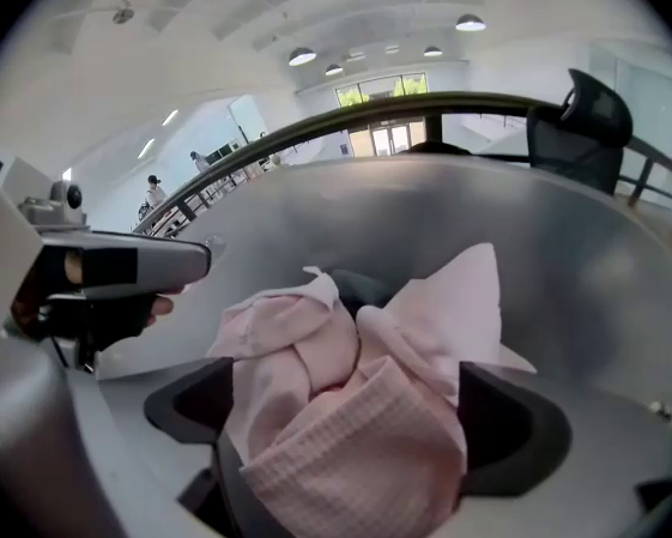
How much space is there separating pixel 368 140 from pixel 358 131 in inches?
20.13

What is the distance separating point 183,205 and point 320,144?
6.349 m

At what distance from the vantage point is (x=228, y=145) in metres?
3.183

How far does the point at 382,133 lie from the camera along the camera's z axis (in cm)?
566.2

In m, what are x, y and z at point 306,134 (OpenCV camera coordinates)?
(-0.109, -0.477, 0.558)

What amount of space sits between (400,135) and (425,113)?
275.59 inches

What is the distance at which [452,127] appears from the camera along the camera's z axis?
437.1cm

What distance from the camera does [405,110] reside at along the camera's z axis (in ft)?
1.439

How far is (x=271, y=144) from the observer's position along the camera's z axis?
59.6 centimetres

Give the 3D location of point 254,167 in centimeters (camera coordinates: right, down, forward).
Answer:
(-184.0, -229.5, 360.6)

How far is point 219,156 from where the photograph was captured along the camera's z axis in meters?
3.308

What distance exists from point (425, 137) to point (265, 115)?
5279 mm

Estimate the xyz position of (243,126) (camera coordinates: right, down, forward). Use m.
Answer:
(-2.457, -3.775, 3.812)

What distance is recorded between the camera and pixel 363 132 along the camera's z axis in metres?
5.776

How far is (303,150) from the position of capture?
5.093m

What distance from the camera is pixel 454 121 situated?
4193mm
